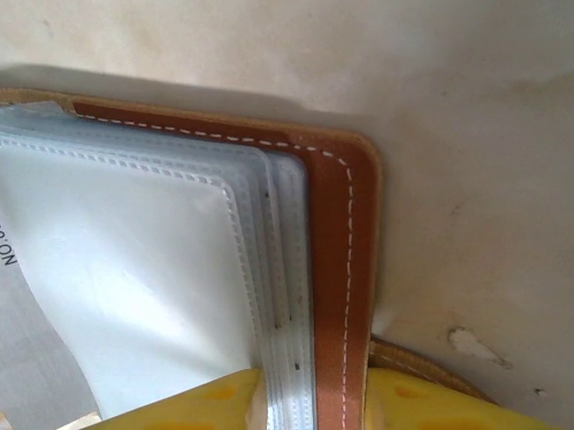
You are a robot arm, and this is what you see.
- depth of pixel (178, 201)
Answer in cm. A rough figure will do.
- ~7 cm
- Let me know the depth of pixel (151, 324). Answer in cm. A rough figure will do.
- ~9 cm
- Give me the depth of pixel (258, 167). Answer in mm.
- ~67 mm
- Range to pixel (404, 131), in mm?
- ~63 mm
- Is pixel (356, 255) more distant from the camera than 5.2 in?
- Nope
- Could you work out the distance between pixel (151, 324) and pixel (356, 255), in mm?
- ~48 mm
